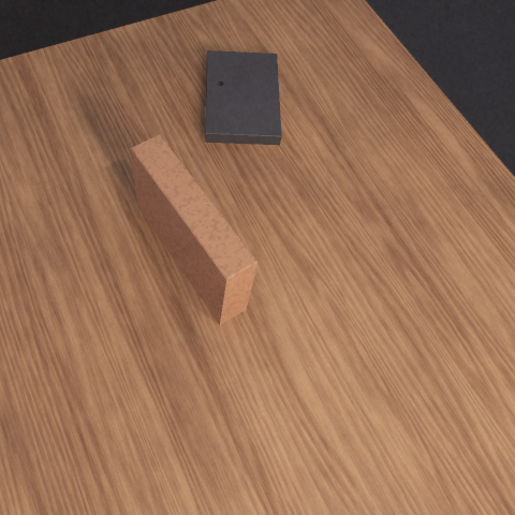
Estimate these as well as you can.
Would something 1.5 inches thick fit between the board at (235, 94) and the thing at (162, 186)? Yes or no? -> yes
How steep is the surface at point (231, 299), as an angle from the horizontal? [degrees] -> 90 degrees
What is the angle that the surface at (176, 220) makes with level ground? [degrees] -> 89 degrees
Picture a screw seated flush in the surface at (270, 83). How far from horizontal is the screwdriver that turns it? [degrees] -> 90 degrees
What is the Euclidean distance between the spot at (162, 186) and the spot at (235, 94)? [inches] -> 5.9 inches
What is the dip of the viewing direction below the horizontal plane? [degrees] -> 61 degrees
